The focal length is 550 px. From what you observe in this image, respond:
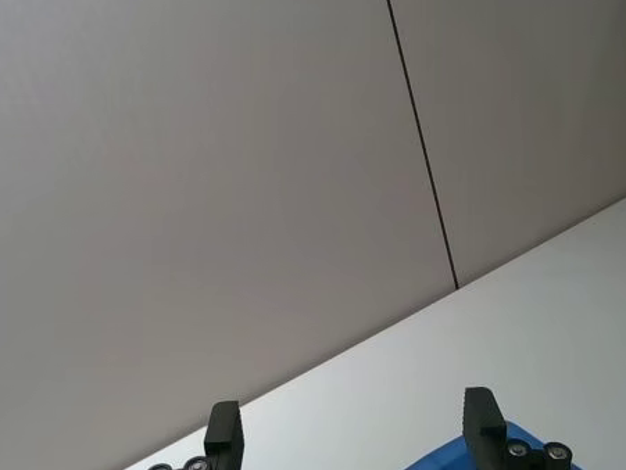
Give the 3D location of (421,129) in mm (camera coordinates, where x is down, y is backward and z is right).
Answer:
(-117, -604, 120)

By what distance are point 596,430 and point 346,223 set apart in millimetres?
297

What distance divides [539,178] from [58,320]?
0.571m

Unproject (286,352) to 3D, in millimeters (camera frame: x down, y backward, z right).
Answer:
(124, -578, -28)

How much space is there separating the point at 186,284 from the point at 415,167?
0.279 metres

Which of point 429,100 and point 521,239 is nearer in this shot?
point 429,100

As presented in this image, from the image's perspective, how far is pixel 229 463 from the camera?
0.524ft

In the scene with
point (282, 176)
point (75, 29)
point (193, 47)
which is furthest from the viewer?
point (282, 176)

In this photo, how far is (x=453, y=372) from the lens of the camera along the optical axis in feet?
1.672

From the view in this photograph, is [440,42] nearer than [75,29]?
No

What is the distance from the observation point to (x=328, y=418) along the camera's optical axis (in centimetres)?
50.2

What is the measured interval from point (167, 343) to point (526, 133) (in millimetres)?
485

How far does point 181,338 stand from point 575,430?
346mm

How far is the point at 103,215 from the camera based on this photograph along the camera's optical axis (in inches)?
18.71

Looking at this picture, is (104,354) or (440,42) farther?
(440,42)

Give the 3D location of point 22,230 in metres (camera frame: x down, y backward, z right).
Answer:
(-0.003, -0.450, -0.237)

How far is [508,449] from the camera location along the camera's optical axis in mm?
153

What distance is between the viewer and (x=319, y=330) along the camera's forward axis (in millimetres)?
591

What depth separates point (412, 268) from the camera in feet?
2.065

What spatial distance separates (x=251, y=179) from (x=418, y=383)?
249 millimetres

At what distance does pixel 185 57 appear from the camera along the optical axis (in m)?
0.484

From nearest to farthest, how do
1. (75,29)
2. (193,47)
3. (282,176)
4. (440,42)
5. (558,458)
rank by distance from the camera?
(558,458), (75,29), (193,47), (282,176), (440,42)

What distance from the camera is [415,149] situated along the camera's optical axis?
60.4 cm
